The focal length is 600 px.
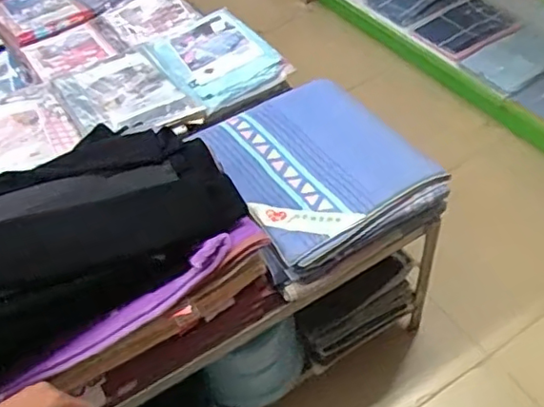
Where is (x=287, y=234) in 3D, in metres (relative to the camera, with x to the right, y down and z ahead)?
(0.034, 0.070, 1.352)

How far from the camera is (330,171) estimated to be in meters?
1.549

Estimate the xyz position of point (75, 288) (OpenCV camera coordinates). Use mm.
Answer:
(-365, 158, 1106)

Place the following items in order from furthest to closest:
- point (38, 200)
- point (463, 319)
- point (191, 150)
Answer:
point (463, 319) → point (191, 150) → point (38, 200)

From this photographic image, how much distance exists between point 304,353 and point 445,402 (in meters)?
0.449

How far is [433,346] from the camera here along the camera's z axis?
1828mm

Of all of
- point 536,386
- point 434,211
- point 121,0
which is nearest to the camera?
point 434,211

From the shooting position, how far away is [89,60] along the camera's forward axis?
207.9cm

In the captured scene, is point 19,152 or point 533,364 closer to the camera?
point 19,152

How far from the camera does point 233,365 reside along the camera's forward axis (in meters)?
1.538

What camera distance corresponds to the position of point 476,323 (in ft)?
6.845

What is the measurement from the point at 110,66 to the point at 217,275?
0.951m

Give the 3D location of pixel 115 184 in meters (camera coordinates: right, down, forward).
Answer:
(-0.322, -0.040, 1.229)

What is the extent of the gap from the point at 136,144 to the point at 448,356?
113.0 centimetres

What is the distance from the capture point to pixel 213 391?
1.540 meters

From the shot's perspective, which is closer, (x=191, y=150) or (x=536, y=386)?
(x=191, y=150)

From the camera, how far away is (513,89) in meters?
2.503

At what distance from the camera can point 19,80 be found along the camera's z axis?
2085mm

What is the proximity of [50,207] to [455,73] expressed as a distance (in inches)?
79.29

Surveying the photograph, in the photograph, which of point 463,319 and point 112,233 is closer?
point 112,233

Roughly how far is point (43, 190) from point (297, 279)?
0.573 metres

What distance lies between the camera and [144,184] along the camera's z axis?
1242mm
